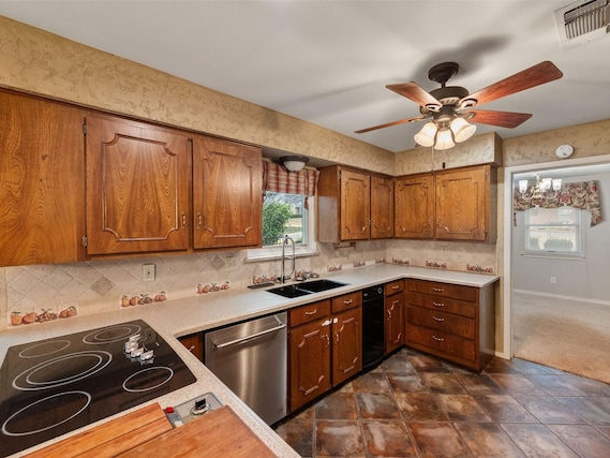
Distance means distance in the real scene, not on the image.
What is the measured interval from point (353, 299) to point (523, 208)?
17.3ft

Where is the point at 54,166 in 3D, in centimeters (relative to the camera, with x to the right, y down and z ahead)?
(-129, -32, 145)

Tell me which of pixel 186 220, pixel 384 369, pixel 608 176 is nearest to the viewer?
pixel 186 220

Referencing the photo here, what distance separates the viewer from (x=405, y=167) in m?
3.62

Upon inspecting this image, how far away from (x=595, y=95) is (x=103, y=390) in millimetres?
3488

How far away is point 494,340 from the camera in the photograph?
10.1 ft

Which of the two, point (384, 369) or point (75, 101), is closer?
point (75, 101)

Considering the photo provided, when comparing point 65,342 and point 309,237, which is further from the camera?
point 309,237

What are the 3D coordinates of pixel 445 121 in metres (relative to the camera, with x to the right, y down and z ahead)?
(0.92, -0.70, 1.77)

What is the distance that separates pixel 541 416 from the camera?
6.85 feet

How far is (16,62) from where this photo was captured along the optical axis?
4.52 ft

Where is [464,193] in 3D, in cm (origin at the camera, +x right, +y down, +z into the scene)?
(181, -40, 307)

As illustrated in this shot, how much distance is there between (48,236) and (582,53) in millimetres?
3091

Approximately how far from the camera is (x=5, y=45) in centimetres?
136

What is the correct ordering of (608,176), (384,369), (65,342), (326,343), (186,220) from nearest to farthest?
(65,342)
(186,220)
(326,343)
(384,369)
(608,176)

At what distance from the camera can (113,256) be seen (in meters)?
1.63

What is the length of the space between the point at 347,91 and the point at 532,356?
3470 mm

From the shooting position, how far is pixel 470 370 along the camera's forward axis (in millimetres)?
2740

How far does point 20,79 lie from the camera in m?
1.39

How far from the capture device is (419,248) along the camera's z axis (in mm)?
3747

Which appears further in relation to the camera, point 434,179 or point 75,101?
point 434,179

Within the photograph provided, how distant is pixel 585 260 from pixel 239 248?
21.3 ft

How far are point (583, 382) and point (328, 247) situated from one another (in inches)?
108
